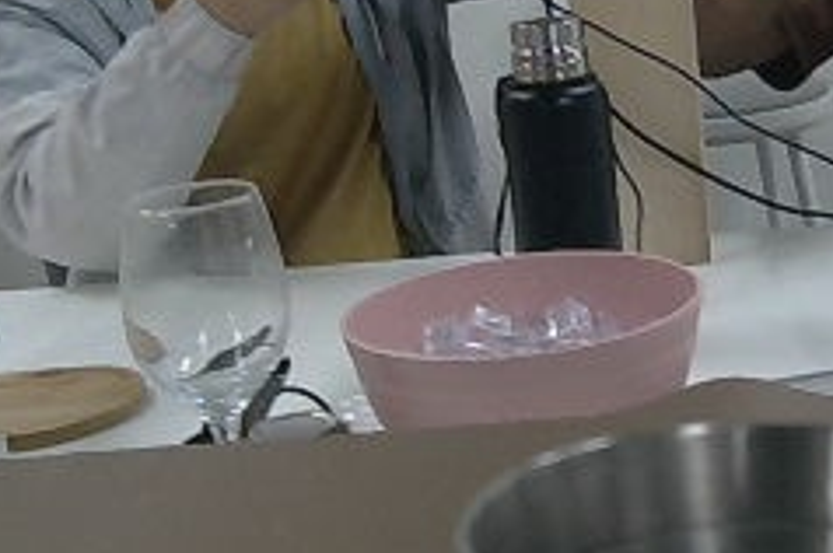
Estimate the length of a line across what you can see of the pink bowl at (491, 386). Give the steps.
Physical span ≈ 17.4 cm
Edges: (352, 351), (694, 321)
Apparent span = √((694 − 352)² + (351 − 321)²) = 343 px
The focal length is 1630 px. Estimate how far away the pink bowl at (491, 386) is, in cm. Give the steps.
Depth = focal length × physical span ÷ apparent span = 1630 × 17.4 ÷ 343 = 82.7 cm
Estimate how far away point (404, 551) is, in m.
0.57
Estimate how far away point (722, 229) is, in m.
1.38
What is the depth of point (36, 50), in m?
1.47
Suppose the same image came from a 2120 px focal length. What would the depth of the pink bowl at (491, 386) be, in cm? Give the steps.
Depth = focal length × physical span ÷ apparent span = 2120 × 17.4 ÷ 343 = 107.5 cm
